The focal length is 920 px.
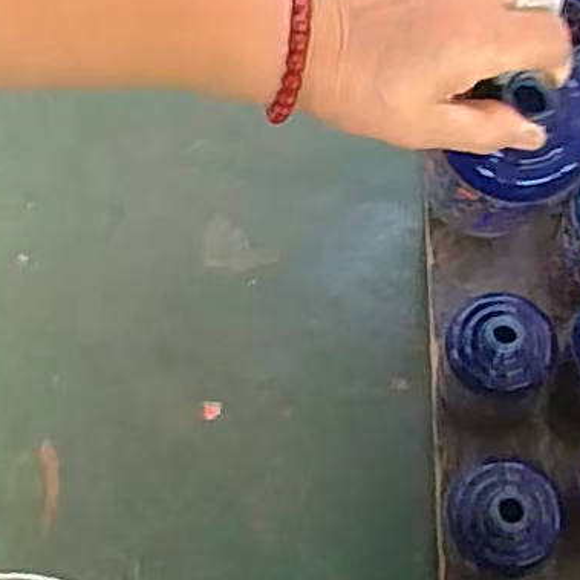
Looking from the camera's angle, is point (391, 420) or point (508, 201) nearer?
point (508, 201)

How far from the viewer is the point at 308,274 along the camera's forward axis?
3.161 feet

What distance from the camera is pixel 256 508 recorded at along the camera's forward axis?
2.965 ft

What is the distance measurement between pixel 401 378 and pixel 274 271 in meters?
0.175

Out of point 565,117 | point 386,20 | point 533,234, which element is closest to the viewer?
point 386,20

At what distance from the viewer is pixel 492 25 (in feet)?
1.191

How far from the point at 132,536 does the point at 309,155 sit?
432 millimetres

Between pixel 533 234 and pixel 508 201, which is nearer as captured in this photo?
pixel 508 201

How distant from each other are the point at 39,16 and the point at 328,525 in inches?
25.69

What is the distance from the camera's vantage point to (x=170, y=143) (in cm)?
99.8

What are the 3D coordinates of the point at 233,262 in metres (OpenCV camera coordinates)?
(-0.059, -0.029, 0.971)

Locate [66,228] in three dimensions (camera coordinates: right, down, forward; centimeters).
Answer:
(-23.9, -6.6, 99.8)

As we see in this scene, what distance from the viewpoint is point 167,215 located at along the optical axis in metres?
0.986

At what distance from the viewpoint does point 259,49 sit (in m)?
0.364

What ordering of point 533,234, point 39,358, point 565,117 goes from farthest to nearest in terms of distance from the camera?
1. point 39,358
2. point 533,234
3. point 565,117

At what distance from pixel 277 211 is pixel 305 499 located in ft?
0.988

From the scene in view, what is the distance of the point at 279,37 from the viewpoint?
36.3cm

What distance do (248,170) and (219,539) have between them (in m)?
0.383

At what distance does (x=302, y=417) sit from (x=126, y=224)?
0.280 metres

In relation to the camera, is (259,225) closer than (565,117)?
No

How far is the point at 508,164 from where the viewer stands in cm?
43.1

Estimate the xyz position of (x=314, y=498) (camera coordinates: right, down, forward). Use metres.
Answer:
(0.024, 0.205, 0.903)

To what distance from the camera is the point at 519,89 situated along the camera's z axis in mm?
415
